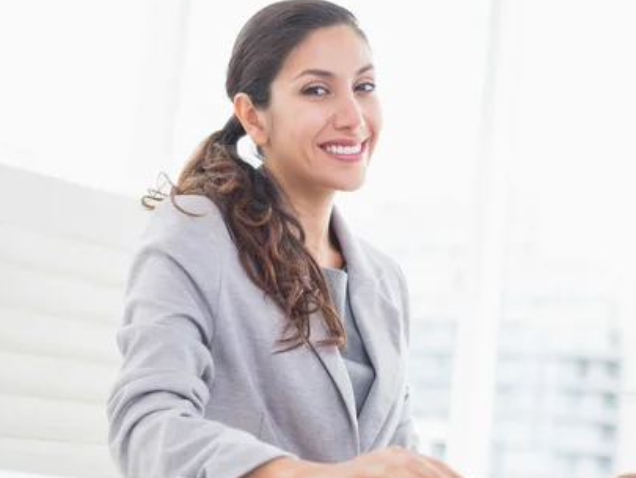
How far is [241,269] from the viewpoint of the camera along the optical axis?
1379 mm

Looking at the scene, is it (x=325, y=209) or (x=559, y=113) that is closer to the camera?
(x=325, y=209)

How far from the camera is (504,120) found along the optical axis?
3581 millimetres

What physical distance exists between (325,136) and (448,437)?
213 centimetres

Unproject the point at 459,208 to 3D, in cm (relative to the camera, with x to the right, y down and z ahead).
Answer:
(48, -10, 366)

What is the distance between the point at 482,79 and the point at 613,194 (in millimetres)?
578

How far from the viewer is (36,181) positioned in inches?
67.5

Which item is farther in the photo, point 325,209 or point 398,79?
point 398,79

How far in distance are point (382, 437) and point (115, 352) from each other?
502 mm

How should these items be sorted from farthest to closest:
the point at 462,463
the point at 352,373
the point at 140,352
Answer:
the point at 462,463
the point at 352,373
the point at 140,352

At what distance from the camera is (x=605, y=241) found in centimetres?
341

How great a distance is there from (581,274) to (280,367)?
7.45 ft

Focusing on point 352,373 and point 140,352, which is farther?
point 352,373

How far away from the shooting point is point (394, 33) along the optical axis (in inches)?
150

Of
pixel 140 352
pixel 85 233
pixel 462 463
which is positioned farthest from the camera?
pixel 462 463

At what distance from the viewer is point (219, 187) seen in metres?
1.50

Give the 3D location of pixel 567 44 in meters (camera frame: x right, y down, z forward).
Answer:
(0.83, -0.64, 3.59)

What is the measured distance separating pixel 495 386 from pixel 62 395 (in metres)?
2.07

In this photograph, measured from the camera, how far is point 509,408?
3.55 meters

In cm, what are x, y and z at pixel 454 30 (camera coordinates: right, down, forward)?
(47, -72, 375)

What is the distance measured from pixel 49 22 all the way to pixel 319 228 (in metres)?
2.08

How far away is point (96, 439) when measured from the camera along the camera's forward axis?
5.68 ft

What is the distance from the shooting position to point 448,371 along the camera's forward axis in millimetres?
3631
